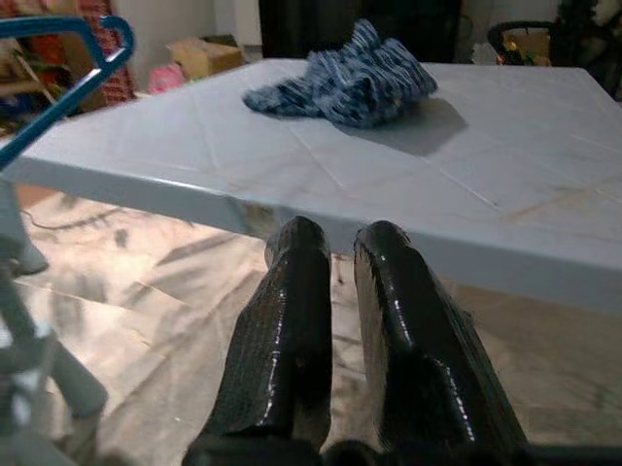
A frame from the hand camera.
Question: Of the spot at pixel (366, 180) and the spot at pixel (260, 328), which sits deeper in the scene?
Answer: The spot at pixel (366, 180) sits farther back.

Question: closer to camera: the spot at pixel (579, 243) or the spot at pixel (201, 186)?
Answer: The spot at pixel (579, 243) is closest.

Question: For this image, determine the depth of the spot at pixel (526, 112). No need to be exact.
Answer: Somewhere near 535 mm.

Question: Let me know whether the spot at pixel (593, 171) is farther from the camera than 570 mm. (Y/N)
Answer: N

Question: i need the depth for the spot at pixel (111, 308)
No need to be exact.
Answer: Roughly 1278 mm.

